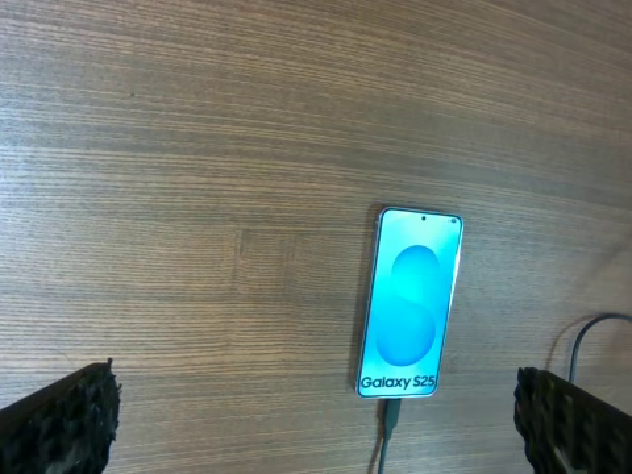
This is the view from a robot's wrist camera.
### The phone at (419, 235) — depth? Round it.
About 32 cm.

